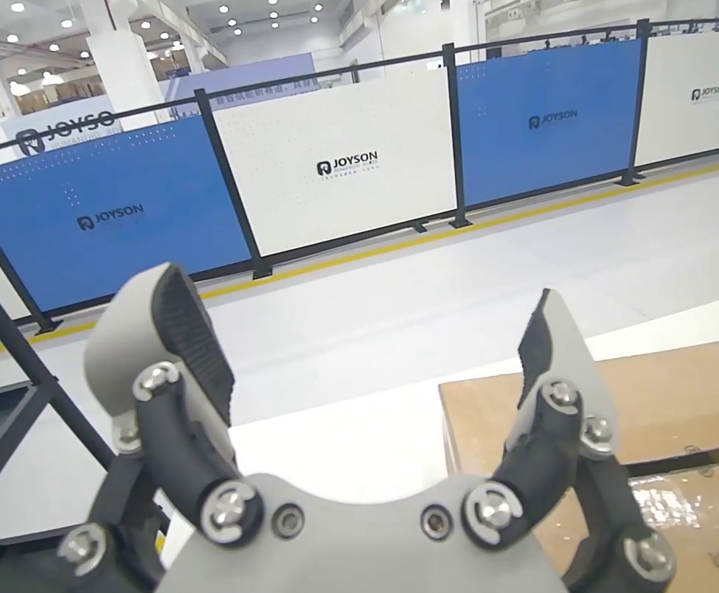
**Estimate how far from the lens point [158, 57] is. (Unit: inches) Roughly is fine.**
199 inches

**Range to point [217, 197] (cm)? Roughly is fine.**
213 centimeters

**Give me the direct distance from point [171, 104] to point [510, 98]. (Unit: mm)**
2087 millimeters

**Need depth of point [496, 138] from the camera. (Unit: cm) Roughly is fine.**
234 centimeters

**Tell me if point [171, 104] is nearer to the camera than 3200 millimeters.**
Yes

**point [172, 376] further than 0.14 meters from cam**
No

